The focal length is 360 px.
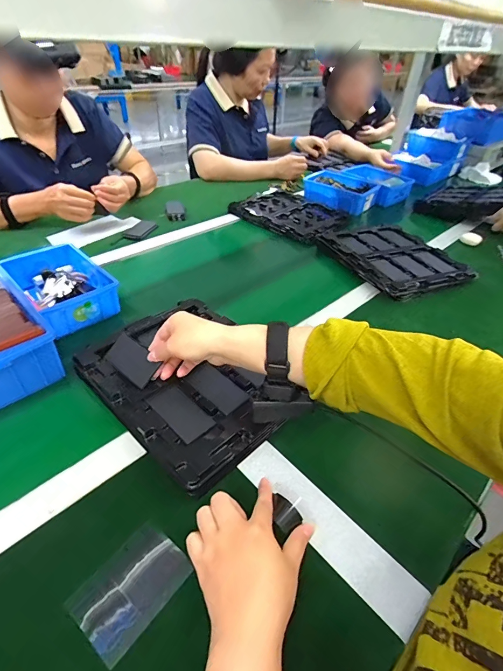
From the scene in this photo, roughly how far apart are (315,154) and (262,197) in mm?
533

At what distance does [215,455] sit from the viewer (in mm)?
399

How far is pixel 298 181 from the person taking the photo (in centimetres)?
121.1

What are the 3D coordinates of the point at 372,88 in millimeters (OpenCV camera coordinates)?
(479, -978, 1435)

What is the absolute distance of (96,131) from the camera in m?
1.025

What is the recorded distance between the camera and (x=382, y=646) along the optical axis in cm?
31.2

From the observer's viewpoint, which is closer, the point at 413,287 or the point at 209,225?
the point at 413,287

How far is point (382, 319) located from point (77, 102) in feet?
3.297

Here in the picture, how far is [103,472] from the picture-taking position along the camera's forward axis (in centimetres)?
41.0

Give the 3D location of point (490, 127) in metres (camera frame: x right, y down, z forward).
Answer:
(0.862, -0.748, 1.305)

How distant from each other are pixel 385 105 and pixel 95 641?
2.029 m

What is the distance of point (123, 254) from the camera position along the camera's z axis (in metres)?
0.847

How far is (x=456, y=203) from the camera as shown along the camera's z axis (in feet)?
3.353

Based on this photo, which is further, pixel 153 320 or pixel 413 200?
pixel 413 200

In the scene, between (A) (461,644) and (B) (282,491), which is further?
(B) (282,491)

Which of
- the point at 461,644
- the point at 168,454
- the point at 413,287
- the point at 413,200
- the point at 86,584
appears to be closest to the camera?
the point at 461,644

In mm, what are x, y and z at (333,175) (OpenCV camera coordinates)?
(258, -502, 1140)

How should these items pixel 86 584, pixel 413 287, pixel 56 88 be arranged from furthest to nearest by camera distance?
pixel 56 88 > pixel 413 287 > pixel 86 584

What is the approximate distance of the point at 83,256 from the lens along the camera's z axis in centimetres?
66.7

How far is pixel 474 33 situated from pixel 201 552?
2.619ft

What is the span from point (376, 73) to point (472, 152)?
48.5 cm

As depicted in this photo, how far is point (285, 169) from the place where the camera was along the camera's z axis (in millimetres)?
1221

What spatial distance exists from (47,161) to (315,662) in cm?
117.4
